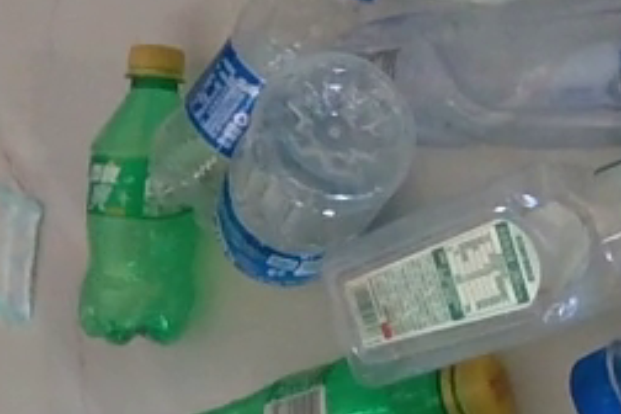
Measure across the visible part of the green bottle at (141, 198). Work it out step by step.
Physical size ≈ 15.5 cm
Edges: (135, 337), (148, 46)
Size in the image = sqrt((148 - 135)^2 + (337 - 46)^2) = 291 px
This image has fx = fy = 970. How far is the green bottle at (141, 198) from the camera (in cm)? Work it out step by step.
Depth = focal length * physical size / size in the image = 970 * 15.5 / 291 = 51.7 cm
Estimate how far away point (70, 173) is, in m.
0.643
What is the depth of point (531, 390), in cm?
39.3
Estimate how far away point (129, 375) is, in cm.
58.5
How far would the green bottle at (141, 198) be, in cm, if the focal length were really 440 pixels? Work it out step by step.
Depth = focal length * physical size / size in the image = 440 * 15.5 / 291 = 23.4 cm
